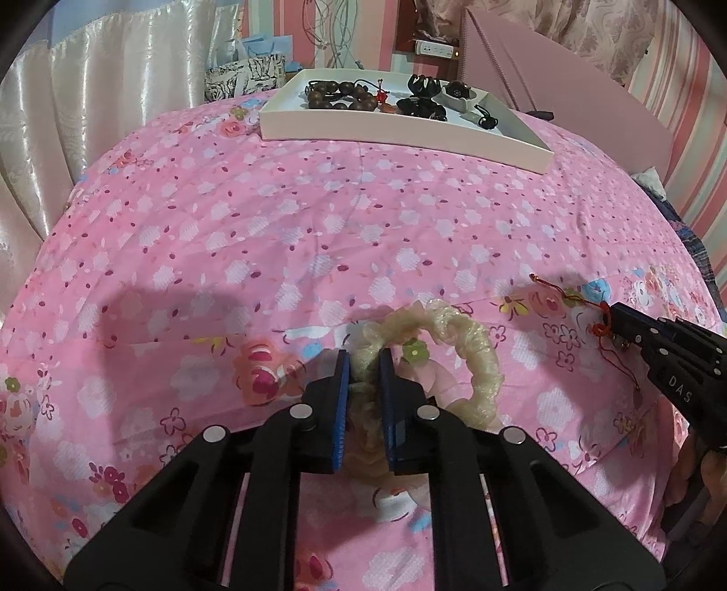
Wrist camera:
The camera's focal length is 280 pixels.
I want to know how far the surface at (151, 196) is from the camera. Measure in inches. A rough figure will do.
Approximately 7 in
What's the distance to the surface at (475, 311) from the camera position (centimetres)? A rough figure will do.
Approximately 15 cm
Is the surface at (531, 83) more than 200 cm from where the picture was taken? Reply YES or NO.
NO
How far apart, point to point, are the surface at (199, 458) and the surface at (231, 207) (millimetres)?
Approximately 175 mm
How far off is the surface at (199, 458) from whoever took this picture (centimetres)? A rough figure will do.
Approximately 5 cm
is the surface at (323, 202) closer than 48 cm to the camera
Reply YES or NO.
YES
